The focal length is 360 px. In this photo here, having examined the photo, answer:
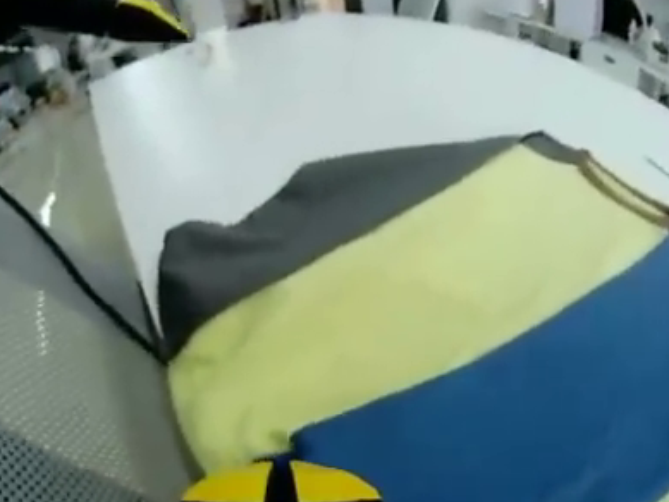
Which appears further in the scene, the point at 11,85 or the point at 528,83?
the point at 11,85

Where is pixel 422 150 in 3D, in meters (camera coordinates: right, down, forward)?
(0.078, -0.089, 0.307)

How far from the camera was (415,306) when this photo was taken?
0.600 ft

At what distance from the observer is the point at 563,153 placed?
320 millimetres

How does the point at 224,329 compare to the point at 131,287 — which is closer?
the point at 224,329

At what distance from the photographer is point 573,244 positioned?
21.9 cm

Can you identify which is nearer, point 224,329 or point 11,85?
point 224,329

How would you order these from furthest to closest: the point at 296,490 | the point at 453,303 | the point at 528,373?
1. the point at 453,303
2. the point at 528,373
3. the point at 296,490

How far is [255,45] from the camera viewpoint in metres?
0.929

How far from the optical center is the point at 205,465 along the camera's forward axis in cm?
13.2

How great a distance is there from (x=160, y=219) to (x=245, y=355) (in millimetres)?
170

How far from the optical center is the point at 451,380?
14.9 cm

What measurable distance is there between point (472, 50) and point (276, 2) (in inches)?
205.31

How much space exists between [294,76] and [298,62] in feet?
0.379

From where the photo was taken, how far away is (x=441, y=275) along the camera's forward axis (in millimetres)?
197

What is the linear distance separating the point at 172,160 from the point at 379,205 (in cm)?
24.8

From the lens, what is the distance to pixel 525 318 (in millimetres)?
173

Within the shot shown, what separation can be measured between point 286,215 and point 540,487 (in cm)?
21.9

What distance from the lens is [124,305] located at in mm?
209

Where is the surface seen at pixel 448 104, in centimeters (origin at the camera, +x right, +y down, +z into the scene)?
(14.9, -19.0, 42.7)

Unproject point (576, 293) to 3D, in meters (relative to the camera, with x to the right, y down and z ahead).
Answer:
(0.149, 0.019, 0.187)

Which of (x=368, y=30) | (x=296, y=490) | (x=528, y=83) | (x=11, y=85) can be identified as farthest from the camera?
(x=11, y=85)

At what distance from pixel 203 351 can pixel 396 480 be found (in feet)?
0.363
